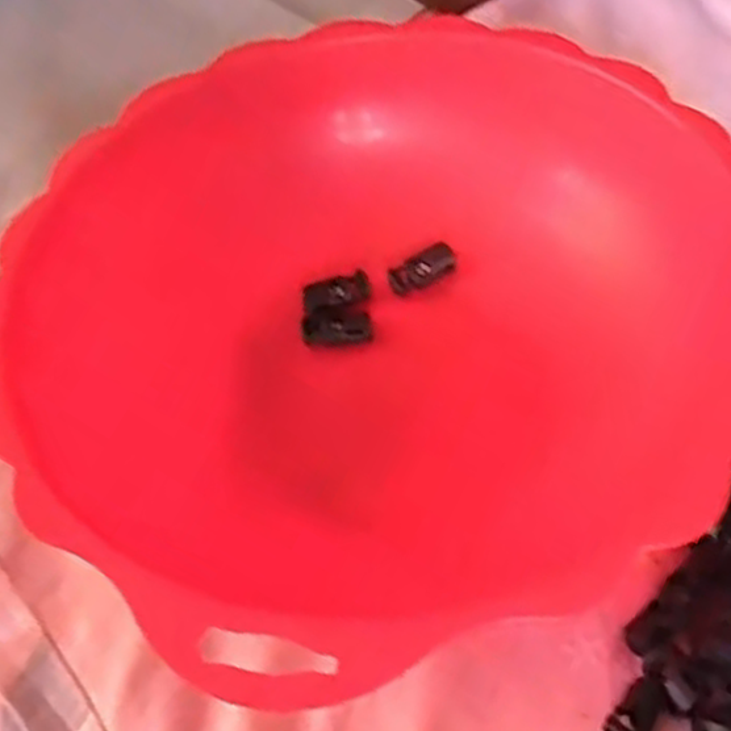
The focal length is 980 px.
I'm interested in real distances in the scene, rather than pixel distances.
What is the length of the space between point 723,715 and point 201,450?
18.5cm

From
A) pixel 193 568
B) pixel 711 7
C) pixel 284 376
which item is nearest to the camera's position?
pixel 193 568

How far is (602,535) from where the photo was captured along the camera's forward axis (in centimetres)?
31.9

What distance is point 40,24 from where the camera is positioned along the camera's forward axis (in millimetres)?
515

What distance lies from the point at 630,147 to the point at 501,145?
43 millimetres

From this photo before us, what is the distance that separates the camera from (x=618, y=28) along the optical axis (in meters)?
0.465

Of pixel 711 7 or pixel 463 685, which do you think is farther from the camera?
pixel 711 7

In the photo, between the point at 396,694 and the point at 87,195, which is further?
the point at 87,195

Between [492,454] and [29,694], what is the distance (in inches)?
6.73

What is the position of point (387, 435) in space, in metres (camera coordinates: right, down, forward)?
(0.008, 0.025, 0.351)

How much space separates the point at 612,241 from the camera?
321 millimetres

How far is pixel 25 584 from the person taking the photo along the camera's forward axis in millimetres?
336

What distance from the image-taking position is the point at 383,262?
0.397 metres

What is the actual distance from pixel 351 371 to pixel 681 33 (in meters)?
0.238

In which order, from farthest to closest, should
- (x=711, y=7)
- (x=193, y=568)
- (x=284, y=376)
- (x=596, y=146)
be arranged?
(x=711, y=7), (x=284, y=376), (x=596, y=146), (x=193, y=568)

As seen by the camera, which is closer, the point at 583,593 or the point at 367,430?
the point at 583,593

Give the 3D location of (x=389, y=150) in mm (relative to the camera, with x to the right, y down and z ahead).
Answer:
(9, -74, 344)

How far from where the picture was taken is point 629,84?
1.140ft

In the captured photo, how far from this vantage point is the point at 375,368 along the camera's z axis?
1.214ft

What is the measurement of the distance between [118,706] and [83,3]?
373mm

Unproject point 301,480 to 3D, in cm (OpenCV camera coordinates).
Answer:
(-2.2, 3.9, 33.4)

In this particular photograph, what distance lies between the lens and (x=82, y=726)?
0.303m

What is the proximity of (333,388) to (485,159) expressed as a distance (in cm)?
9.8
